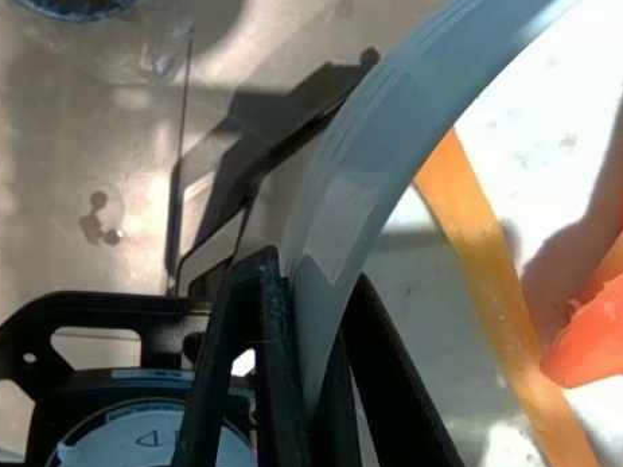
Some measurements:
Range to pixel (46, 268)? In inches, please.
about 43.3 in
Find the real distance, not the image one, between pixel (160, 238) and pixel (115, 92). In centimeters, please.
about 19.1 cm
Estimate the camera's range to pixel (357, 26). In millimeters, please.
about 1065 mm
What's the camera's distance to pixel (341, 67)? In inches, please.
about 42.4 in
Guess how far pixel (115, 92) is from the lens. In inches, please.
about 41.0 in
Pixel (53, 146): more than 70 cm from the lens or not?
yes
